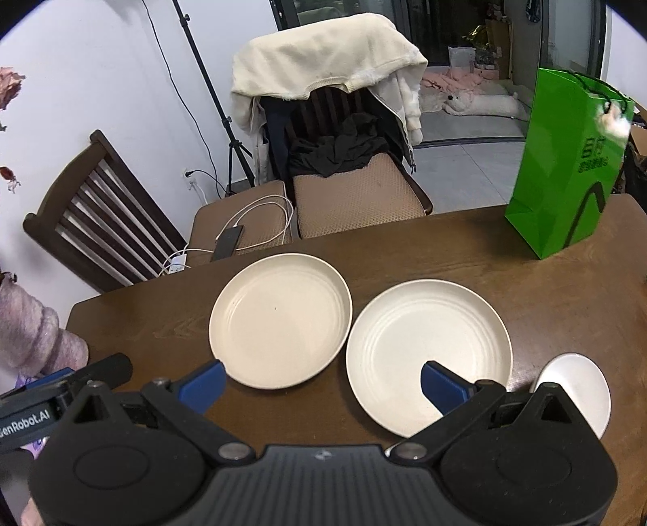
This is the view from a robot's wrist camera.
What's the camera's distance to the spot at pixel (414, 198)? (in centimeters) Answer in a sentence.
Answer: The spot at pixel (414, 198) has a depth from the camera of 90.6 centimetres.
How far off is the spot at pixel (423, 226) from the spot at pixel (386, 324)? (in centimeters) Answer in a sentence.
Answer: distance from the spot at pixel (386, 324) to the spot at pixel (423, 226) is roughly 19.6 centimetres
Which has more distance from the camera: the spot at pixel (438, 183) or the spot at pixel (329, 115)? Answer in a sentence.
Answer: Out of the spot at pixel (329, 115) and the spot at pixel (438, 183), the one further from the camera is the spot at pixel (438, 183).
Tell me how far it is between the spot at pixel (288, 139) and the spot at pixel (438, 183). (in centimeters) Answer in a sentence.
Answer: distance from the spot at pixel (288, 139) to the spot at pixel (438, 183) is roughly 102.0 centimetres
